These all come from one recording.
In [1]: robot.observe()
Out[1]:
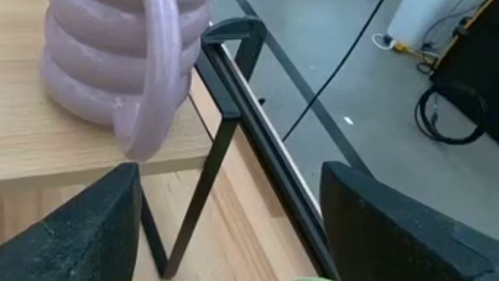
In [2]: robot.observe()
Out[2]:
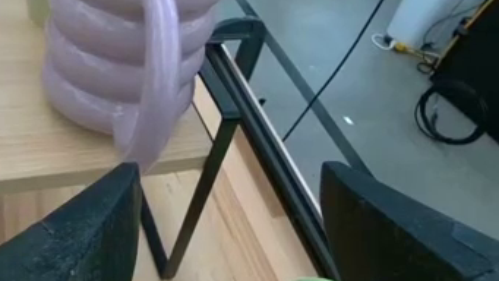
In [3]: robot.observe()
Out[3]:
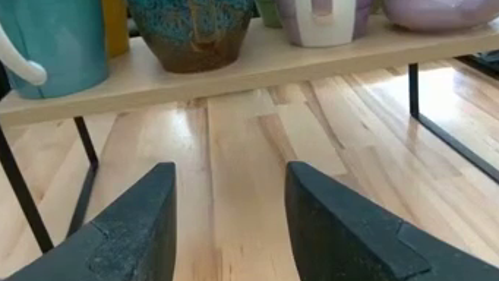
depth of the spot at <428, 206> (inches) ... 17
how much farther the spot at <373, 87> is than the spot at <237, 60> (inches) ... 13
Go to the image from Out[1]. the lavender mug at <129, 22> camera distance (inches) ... 8
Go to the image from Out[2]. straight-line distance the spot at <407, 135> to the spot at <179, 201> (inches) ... 80
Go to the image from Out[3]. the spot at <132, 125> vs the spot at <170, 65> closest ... spot at <170, 65>
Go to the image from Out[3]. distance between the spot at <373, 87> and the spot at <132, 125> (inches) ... 14
